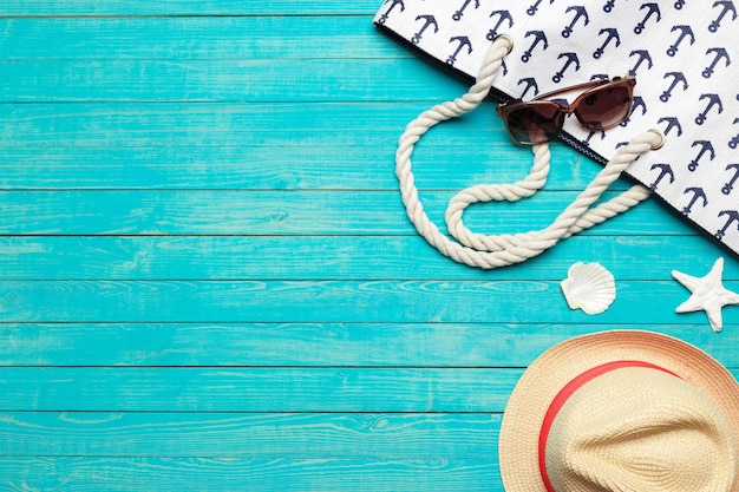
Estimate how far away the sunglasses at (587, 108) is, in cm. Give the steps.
Edges: (497, 115), (637, 83)
True span ≈ 15.4 cm
Span in the image = sqrt((637 - 497)^2 + (115 - 83)^2) = 144 px
Focal length ≈ 1600 px
Depth = focal length * true span / span in the image = 1600 * 15.4 / 144 = 171.1 cm
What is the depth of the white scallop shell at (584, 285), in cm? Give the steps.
Edges: (560, 288), (616, 288)
True span ≈ 6.1 cm
Span in the image = 616 - 560 = 56 px
Depth = focal length * true span / span in the image = 1600 * 6.1 / 56 = 174.3 cm
